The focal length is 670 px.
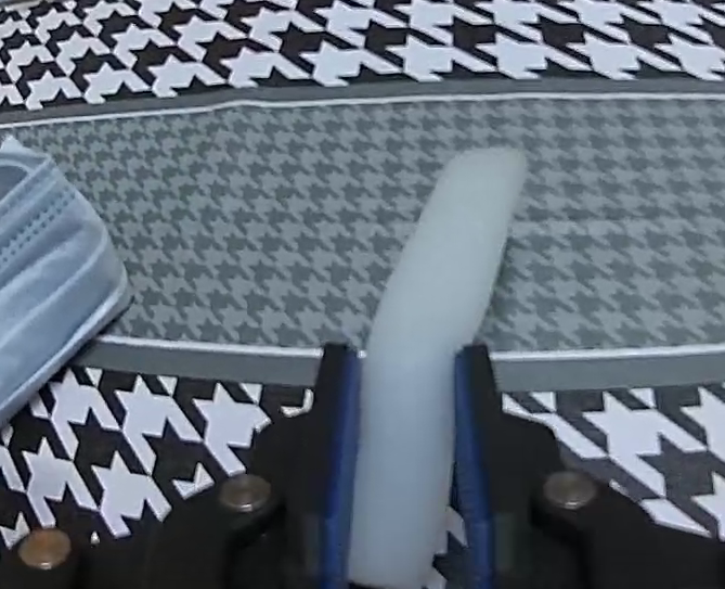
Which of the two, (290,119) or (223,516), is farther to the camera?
(290,119)

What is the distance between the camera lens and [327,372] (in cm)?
11.4

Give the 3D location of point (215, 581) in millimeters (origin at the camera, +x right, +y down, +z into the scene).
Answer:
(-17, 33, 70)

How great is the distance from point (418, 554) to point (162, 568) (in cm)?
5.6

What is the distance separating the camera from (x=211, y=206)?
21.2cm

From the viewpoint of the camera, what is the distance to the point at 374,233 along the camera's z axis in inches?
7.64

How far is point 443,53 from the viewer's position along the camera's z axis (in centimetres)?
24.3

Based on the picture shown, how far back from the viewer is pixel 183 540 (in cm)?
7.6

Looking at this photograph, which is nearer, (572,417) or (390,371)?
(390,371)

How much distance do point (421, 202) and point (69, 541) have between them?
0.15 metres

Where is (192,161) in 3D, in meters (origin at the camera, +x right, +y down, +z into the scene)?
(-0.060, -0.046, 0.226)

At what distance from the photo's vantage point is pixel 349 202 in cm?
20.3

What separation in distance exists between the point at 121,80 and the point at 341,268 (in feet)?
0.51

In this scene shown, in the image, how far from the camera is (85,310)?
17.9 cm

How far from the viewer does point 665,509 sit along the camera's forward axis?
13.3cm

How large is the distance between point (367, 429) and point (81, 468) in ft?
0.29

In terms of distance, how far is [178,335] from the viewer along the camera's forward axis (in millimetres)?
183

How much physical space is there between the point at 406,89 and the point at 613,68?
0.257 feet

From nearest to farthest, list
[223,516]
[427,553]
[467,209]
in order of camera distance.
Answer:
[223,516]
[427,553]
[467,209]

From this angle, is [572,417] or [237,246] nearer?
[572,417]

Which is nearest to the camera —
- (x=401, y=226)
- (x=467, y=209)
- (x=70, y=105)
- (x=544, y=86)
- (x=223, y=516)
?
(x=223, y=516)

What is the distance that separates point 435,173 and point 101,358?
11.7 centimetres

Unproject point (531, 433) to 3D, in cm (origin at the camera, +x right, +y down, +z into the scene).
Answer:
(2.5, 2.2, 9.8)
